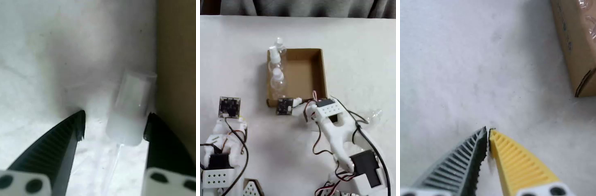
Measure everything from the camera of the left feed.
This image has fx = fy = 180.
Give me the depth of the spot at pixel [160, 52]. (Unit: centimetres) Looks like 11.2 cm.
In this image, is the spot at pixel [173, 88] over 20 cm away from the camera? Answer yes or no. No
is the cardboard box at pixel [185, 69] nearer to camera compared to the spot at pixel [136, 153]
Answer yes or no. Yes
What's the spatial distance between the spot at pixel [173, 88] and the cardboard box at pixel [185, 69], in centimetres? They're about 1.7 cm apart.
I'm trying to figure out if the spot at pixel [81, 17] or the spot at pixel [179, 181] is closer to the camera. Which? The spot at pixel [179, 181] is in front.
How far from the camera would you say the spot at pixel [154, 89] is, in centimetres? It's about 12.9 cm away.
